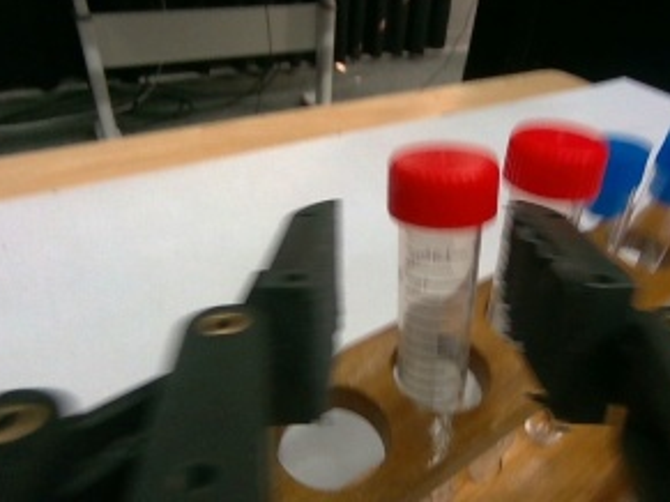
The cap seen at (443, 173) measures 1.9 cm across.
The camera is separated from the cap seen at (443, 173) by 8.7 cm.
